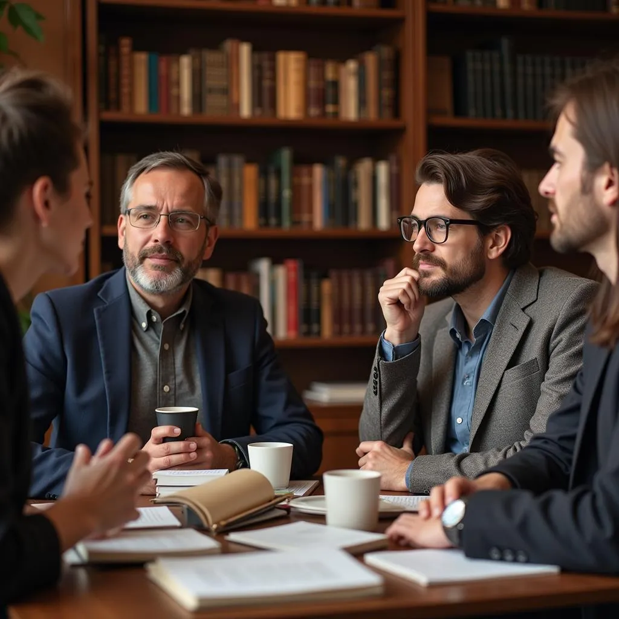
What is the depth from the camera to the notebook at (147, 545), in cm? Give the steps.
Edges: (76, 552), (215, 540)
Actual size parallel to the image plane ~ 20.1 cm
Size in pixels = sqrt((215 - 76)**2 + (552 - 540)**2) = 140 px
Focal length ~ 870 px
Depth = focal length * actual size / size in pixels = 870 * 20.1 / 140 = 124.9 cm
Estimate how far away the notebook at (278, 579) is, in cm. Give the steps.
Edges: (157, 585), (371, 570)
Actual size parallel to the image plane ~ 26.8 cm
Size in pixels = sqrt((371 - 157)**2 + (585 - 570)**2) = 215 px
Depth = focal length * actual size / size in pixels = 870 * 26.8 / 215 = 108.4 cm
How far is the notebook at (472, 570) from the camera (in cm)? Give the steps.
Edges: (372, 567), (559, 568)
Actual size parallel to the image plane ~ 25.7 cm
Size in pixels = sqrt((559 - 372)**2 + (568 - 567)**2) = 187 px
Depth = focal length * actual size / size in pixels = 870 * 25.7 / 187 = 119.6 cm
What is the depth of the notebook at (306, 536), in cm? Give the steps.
Edges: (230, 533), (386, 541)
Actual size parallel to the image plane ~ 23.9 cm
Size in pixels = sqrt((386 - 230)**2 + (541 - 533)**2) = 156 px
Depth = focal length * actual size / size in pixels = 870 * 23.9 / 156 = 133.3 cm
